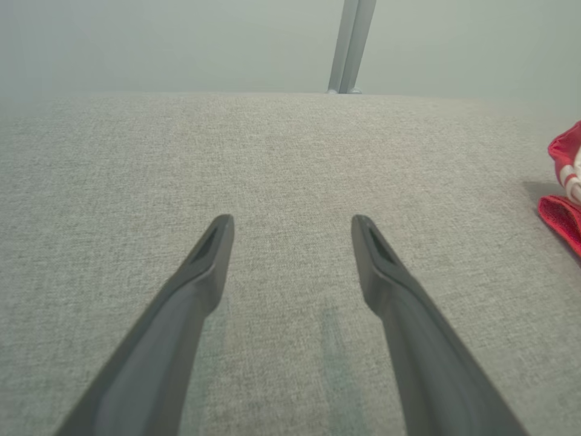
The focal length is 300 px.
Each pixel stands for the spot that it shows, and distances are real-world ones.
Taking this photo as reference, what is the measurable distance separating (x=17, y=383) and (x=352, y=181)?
190 mm

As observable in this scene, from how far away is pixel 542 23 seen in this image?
0.664 m

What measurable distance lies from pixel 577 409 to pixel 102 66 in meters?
0.696

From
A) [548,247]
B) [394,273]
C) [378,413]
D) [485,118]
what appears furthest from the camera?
[485,118]

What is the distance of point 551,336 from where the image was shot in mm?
136

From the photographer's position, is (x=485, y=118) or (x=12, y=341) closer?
(x=12, y=341)

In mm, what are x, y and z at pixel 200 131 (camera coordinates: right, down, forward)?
(-71, -69, 228)

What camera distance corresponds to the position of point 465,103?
1.163 ft

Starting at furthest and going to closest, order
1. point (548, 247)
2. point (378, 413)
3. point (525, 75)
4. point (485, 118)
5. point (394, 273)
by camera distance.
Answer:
point (525, 75)
point (485, 118)
point (548, 247)
point (378, 413)
point (394, 273)

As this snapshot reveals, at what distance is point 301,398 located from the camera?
10.9cm

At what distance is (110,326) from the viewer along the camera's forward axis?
0.117 meters

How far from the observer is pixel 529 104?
15.30 inches

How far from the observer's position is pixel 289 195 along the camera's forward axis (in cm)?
18.2

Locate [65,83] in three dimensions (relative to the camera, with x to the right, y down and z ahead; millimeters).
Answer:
(-410, -246, 508)

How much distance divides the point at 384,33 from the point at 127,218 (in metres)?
0.643

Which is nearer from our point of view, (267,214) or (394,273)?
(394,273)

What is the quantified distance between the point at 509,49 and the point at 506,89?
0.124 meters

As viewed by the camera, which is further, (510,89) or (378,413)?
(510,89)

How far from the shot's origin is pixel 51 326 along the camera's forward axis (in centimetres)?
11.4

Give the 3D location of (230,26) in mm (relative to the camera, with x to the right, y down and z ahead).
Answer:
(-109, -350, 517)

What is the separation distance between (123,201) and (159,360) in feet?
0.415

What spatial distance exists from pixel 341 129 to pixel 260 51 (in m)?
0.409

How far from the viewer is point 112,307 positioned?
0.401 ft
